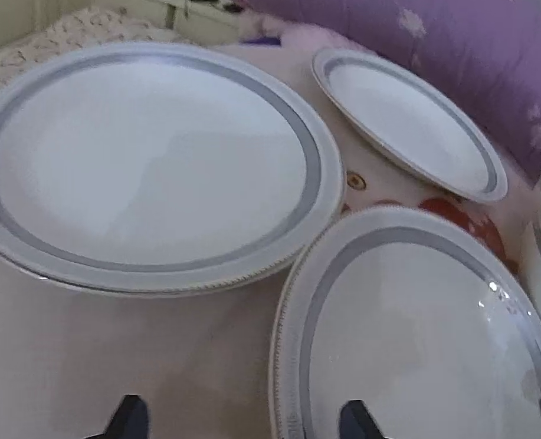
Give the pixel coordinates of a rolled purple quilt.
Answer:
[448, 17]

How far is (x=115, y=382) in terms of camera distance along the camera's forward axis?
0.14m

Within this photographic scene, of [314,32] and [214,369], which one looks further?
[314,32]

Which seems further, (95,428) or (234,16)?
(234,16)

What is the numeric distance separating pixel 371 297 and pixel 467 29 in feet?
1.79

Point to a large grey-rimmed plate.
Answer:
(147, 165)

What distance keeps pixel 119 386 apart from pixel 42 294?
58 mm

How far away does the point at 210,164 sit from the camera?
0.22 metres

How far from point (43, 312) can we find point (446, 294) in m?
0.21

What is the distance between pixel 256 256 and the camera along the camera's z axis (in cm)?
16.8

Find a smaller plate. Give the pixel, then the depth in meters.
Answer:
[410, 121], 0.349 meters

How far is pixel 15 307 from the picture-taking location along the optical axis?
0.14 meters

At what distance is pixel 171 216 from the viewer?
0.19 meters

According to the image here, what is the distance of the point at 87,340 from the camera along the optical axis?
143 mm

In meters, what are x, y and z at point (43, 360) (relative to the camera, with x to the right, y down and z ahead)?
(-0.097, 0.056, 0.131)

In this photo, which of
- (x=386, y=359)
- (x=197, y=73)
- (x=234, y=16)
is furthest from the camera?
(x=234, y=16)

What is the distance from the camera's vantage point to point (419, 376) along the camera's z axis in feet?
0.56

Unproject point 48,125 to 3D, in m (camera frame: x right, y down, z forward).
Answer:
(-0.131, -0.065, 0.196)

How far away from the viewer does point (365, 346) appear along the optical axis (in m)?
0.17

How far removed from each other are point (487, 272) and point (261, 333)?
0.499ft
